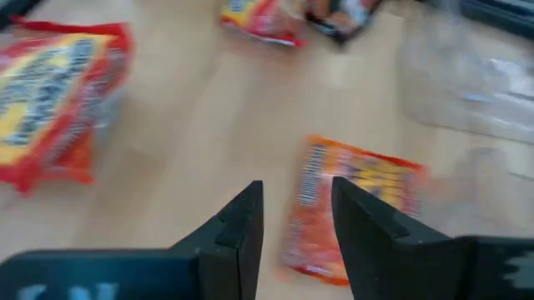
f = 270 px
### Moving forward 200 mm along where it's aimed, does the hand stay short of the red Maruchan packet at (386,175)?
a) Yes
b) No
b) No

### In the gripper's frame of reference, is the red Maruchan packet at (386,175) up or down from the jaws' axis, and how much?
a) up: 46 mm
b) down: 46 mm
b) down: 46 mm

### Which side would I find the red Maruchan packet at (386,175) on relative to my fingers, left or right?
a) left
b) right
b) right

